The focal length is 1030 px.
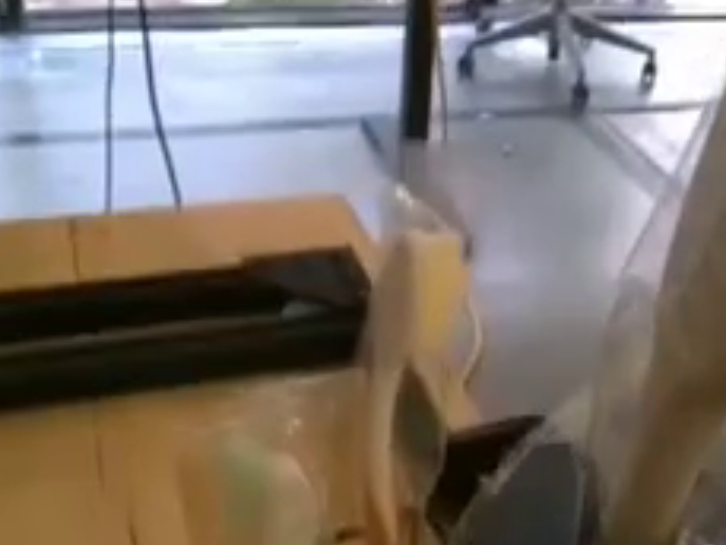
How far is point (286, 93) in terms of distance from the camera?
315.5 cm

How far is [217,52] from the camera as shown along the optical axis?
3.42 m

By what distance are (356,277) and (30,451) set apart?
18.5 centimetres

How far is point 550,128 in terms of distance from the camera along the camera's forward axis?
308.6 centimetres

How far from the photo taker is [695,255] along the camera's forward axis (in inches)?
2.78

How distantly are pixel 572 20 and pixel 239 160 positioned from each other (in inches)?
54.61

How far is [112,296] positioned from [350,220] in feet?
0.52

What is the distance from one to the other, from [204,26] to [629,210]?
5.587 feet

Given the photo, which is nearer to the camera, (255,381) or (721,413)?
(721,413)

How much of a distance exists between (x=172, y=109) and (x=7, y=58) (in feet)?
2.02

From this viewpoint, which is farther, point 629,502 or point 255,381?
point 255,381

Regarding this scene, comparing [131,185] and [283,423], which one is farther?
[131,185]

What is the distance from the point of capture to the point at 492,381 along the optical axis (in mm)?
1971

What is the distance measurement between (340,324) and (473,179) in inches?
88.78

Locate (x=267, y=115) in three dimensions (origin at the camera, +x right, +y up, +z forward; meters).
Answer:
(-0.254, 0.444, 3.001)

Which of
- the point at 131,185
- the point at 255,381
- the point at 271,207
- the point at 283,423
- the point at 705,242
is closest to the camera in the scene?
the point at 705,242

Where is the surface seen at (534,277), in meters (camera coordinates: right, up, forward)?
(0.398, -0.011, 2.325)

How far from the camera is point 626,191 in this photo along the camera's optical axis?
2737 millimetres

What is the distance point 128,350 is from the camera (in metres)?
0.51

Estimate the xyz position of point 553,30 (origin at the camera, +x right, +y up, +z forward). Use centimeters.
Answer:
(65.9, 83.0, 348.4)

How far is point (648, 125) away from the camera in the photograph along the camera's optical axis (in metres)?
3.16

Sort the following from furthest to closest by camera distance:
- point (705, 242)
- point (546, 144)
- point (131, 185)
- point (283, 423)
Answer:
point (546, 144) > point (131, 185) > point (283, 423) > point (705, 242)

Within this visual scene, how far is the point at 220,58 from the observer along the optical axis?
3.39 metres
